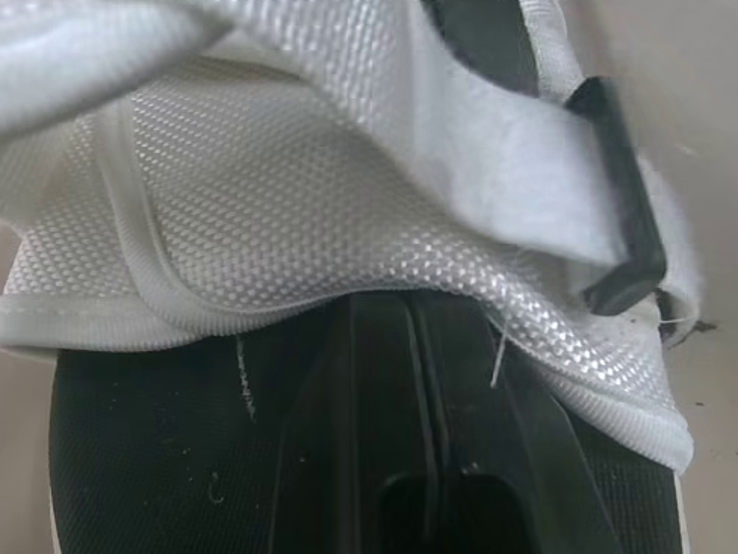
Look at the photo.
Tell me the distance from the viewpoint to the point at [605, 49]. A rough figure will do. I'd estimate 0.17m.
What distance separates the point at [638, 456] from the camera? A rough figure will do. Roughly 0.09m from the viewpoint.
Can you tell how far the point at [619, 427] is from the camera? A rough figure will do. It's roughly 0.08m from the lens.
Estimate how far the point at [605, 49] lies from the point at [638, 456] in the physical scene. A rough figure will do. Roughly 0.13m.
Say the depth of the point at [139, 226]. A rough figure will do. The point at [139, 226] sits about 0.09m away.
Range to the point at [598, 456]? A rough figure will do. Roughly 0.08m from the viewpoint.
